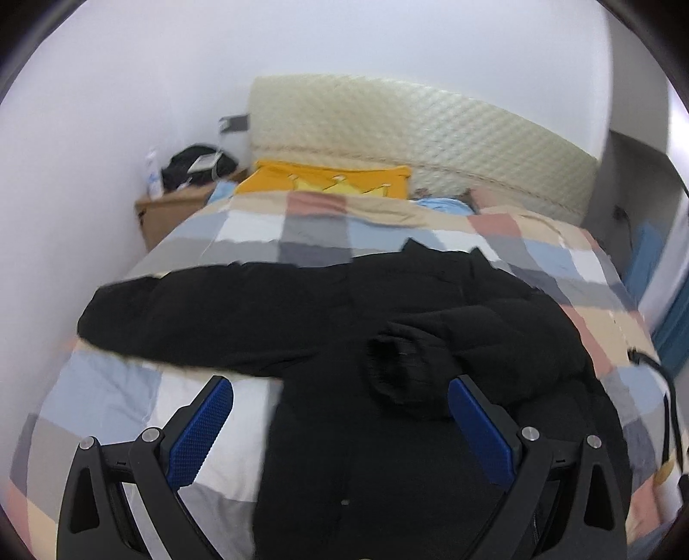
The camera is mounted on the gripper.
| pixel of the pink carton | Not in this picture. |
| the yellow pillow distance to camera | 854 mm. |
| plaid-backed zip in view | No. |
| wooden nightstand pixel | (172, 211) |
